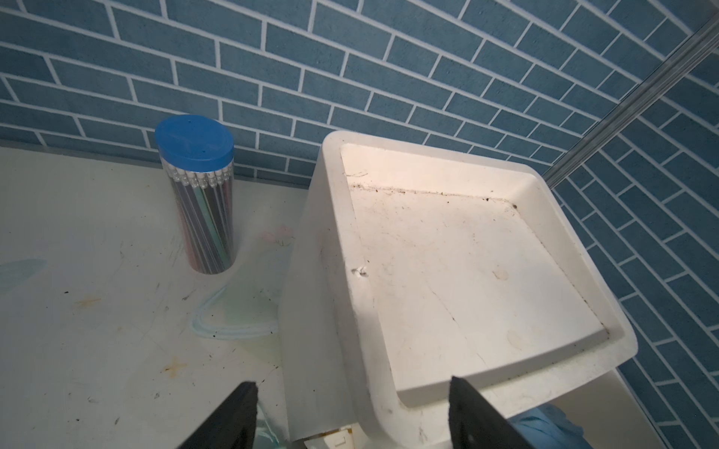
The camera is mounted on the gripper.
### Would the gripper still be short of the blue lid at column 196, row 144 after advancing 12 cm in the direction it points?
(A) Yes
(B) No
(A) Yes

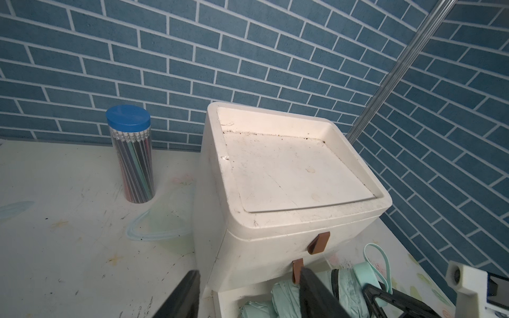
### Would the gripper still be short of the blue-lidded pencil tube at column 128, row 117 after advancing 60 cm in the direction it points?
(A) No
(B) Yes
(A) No

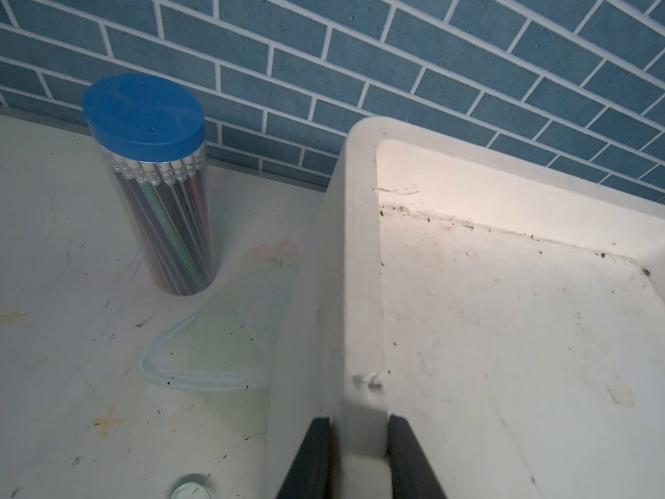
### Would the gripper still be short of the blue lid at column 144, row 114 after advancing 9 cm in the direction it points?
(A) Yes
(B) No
(A) Yes

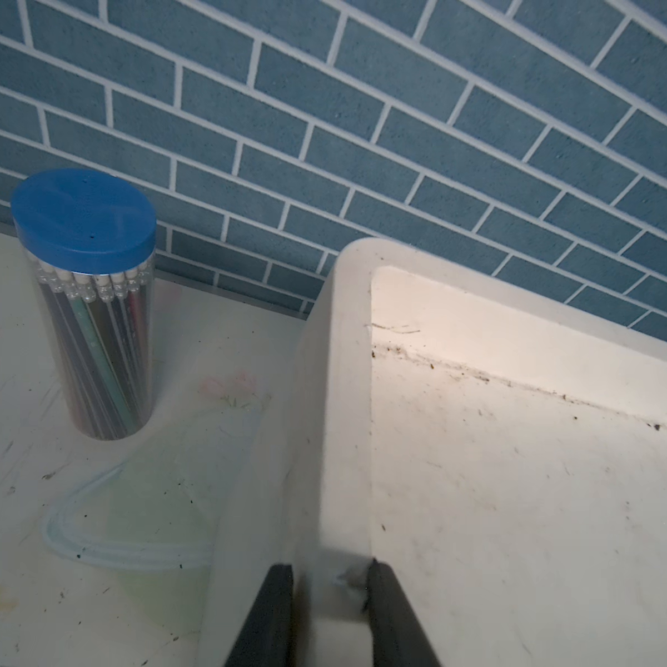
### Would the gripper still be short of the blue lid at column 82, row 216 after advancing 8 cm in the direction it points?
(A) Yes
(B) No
(A) Yes

